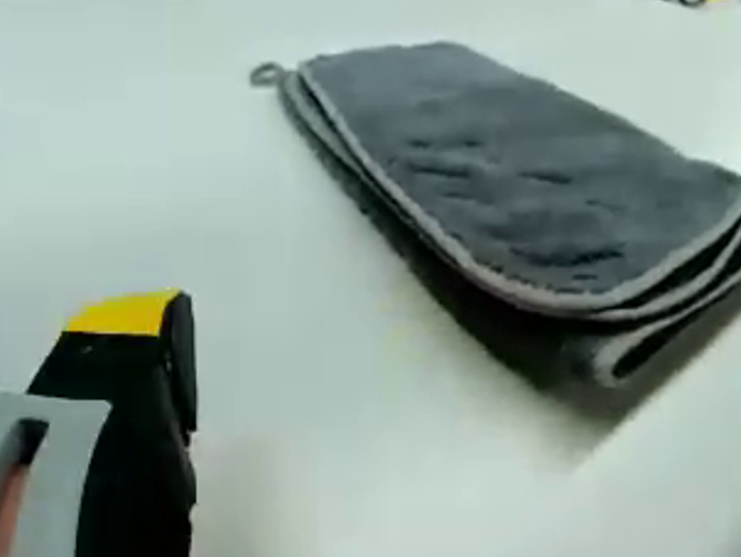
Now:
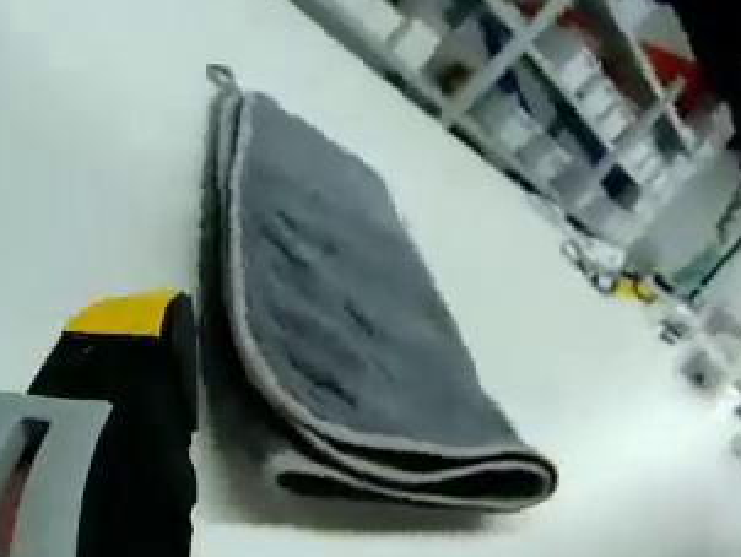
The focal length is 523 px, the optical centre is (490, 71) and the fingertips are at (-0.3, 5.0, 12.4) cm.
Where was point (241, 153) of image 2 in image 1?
[339, 119]
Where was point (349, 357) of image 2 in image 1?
[574, 219]
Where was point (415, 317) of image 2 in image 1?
[592, 137]
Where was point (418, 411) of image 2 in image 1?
[655, 222]
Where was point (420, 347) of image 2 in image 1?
[617, 161]
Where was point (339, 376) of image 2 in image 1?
[582, 243]
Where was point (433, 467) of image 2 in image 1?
[712, 258]
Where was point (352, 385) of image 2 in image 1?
[600, 242]
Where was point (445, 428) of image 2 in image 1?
[687, 220]
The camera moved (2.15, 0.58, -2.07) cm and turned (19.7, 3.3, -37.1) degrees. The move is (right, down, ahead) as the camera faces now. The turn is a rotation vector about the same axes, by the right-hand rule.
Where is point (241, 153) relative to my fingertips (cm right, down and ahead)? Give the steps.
Match in image 1: (339, 119)
Lens distortion: too large to triangulate
Estimated depth ≈ 30.9 cm
Right of the camera ≈ -16.1 cm
Down from the camera ≈ 5.3 cm
Offset = (right, down, depth) − fingertips = (-16.1, 5.3, 30.9) − (-0.3, 5.0, 12.4) = (-15.8, 0.3, 18.5) cm
Between the fingers? no
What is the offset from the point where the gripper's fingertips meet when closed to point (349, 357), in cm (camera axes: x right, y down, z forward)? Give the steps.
Match in image 1: (574, 219)
Lens distortion: too large to triangulate
Estimated depth ≈ 20.8 cm
Right of the camera ≈ -6.5 cm
Down from the camera ≈ 13.1 cm
Offset = (right, down, depth) − fingertips = (-6.5, 13.1, 20.8) − (-0.3, 5.0, 12.4) = (-6.2, 8.1, 8.4) cm
Between the fingers? no
